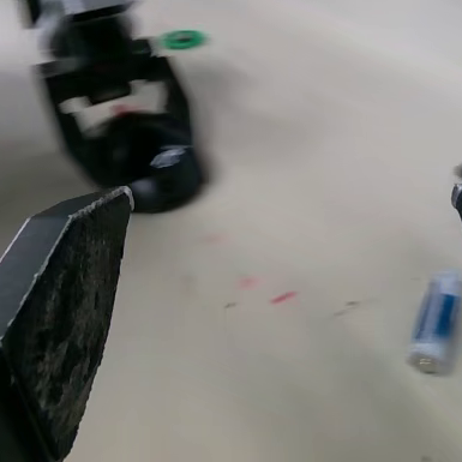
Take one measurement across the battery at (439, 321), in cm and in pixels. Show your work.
True size ≈ 1.5 cm
Opposite edges: (418, 318), (455, 324)
Size in the image = √((455 − 418)² + (324 − 318)²) = 37 px
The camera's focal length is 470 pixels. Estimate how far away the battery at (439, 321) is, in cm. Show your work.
Depth = focal length × true size ÷ size in the image = 470 × 1.5 ÷ 37 = 19.1 cm
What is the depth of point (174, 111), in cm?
30.4
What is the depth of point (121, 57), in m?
0.29
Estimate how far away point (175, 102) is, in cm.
30.6
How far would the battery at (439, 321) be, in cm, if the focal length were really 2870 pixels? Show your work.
Depth = focal length × true size ÷ size in the image = 2870 × 1.5 ÷ 37 = 116.4 cm
